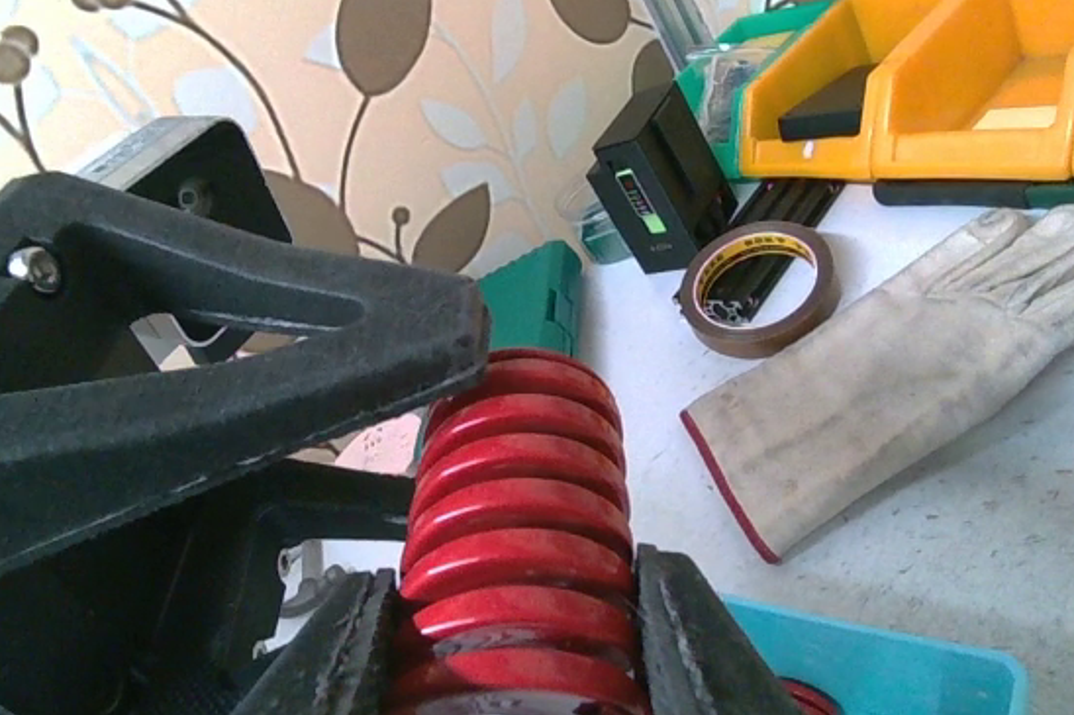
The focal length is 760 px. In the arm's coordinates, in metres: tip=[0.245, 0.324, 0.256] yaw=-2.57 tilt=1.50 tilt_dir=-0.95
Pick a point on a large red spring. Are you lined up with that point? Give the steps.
Large red spring: at (514, 706)
Where the gripper would land, going straight down: (501, 598)
Gap right in the picture ≈ 0.004 m
Gap up in the picture ≈ -0.018 m
Picture right, in the arm's axes = (cos(yaw), sin(yaw)) = (cos(-2.57), sin(-2.57)) = (-0.841, -0.541)
Picture up, in the arm's axes = (-sin(yaw), cos(yaw)) = (0.541, -0.841)
Move = gap right * picture right + gap up * picture up = 0.004 * (-0.841, -0.541) + (-0.018) * (0.541, -0.841) = (-0.013, 0.013) m
Goal = tip + move = (0.245, 0.324) + (-0.013, 0.013) = (0.232, 0.337) m
Length of the move = sqrt((-0.013)^2 + 0.013^2) = 0.018 m
Lined up (within 0.02 m)? 0.018 < 0.02, so yes
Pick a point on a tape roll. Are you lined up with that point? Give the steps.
Tape roll: at (741, 339)
Where the gripper would land, going straight down: (501, 598)
Gap right in the picture ≈ 0.032 m
Gap up in the picture ≈ 0.343 m
Picture right, in the arm's axes = (cos(yaw), sin(yaw)) = (cos(-2.57), sin(-2.57)) = (-0.841, -0.541)
Picture up, in the arm's axes = (-sin(yaw), cos(yaw)) = (0.541, -0.841)
Move = gap right * picture right + gap up * picture up = 0.032 * (-0.841, -0.541) + 0.343 * (0.541, -0.841) = (0.159, -0.306) m
Goal = tip + move = (0.245, 0.324) + (0.159, -0.306) = (0.404, 0.018) m
Length of the move = sqrt(0.159^2 + (-0.306)^2) = 0.345 m
Lined up (within 0.02 m)? 0.345 >= 0.02, so no
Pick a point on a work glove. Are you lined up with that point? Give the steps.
Work glove: at (937, 347)
Where the gripper would land, going straight down: (501, 598)
Gap right in the picture ≈ 0.115 m
Gap up in the picture ≈ 0.255 m
Picture right, in the arm's axes = (cos(yaw), sin(yaw)) = (cos(-2.57), sin(-2.57)) = (-0.841, -0.541)
Picture up, in the arm's axes = (-sin(yaw), cos(yaw)) = (0.541, -0.841)
Move = gap right * picture right + gap up * picture up = 0.115 * (-0.841, -0.541) + 0.255 * (0.541, -0.841) = (0.041, -0.277) m
Goal = tip + move = (0.245, 0.324) + (0.041, -0.277) = (0.286, 0.047) m
Length of the move = sqrt(0.041^2 + (-0.277)^2) = 0.280 m
Lined up (within 0.02 m)? 0.280 >= 0.02, so no
